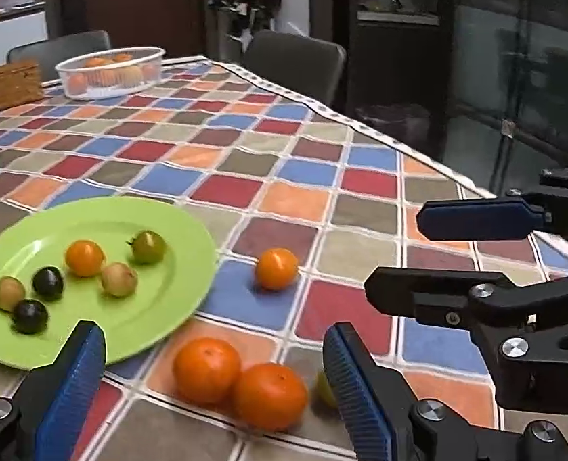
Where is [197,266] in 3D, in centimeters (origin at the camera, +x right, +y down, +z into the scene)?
(-6.6, 2.8, 31.5)

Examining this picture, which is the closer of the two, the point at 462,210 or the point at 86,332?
the point at 86,332

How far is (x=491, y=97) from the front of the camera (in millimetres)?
1292

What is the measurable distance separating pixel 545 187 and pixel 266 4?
221.1cm

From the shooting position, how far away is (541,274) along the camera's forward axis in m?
0.35

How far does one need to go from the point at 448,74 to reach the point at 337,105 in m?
0.85

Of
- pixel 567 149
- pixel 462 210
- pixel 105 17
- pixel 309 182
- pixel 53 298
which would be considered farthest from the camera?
pixel 105 17

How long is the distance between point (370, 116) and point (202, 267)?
210.4cm

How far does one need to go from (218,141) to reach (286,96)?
0.26m

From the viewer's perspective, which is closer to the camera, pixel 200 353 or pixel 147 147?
pixel 200 353

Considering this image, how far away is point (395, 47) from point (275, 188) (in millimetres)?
2097

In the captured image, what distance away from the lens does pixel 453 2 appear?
1261mm

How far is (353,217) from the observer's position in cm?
41.9

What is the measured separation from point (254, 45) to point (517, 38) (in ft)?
2.89

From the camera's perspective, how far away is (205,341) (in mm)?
234

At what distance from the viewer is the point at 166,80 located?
3.039 ft

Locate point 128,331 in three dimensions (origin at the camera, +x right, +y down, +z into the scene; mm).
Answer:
(-102, 68, 257)

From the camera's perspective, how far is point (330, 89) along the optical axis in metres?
0.74

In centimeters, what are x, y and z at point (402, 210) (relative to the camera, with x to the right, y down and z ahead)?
(12.7, -2.1, 43.4)

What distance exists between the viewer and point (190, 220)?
366 mm

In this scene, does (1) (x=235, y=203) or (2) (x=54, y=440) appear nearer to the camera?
(2) (x=54, y=440)

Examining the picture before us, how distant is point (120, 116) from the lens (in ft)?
2.25

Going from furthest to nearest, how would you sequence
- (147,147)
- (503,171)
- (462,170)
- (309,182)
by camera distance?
1. (462,170)
2. (503,171)
3. (147,147)
4. (309,182)
